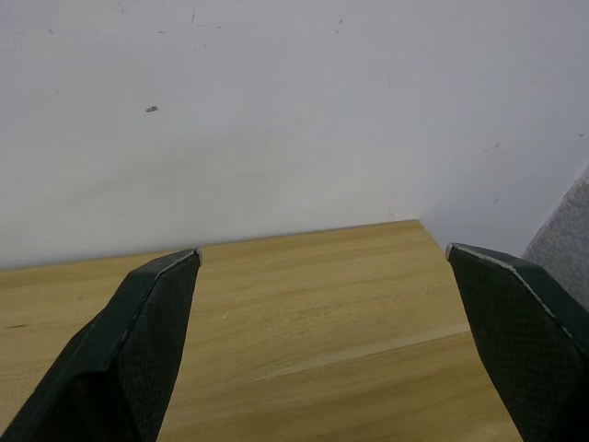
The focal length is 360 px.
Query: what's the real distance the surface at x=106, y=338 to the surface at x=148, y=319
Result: They're about 0.9 centimetres apart.
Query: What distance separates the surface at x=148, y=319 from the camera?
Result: It's 6.8 centimetres away.
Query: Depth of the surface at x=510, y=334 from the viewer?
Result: It's 7.4 centimetres away.
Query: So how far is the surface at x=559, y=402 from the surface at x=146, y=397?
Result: Estimated: 7.3 centimetres.
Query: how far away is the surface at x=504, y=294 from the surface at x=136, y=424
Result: 7.7 centimetres or so.
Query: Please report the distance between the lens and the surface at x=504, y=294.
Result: It's 7.6 centimetres away.
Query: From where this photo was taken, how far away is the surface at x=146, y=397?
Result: About 6.6 centimetres.
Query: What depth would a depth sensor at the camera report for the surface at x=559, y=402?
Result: Somewhere near 6.1 centimetres.
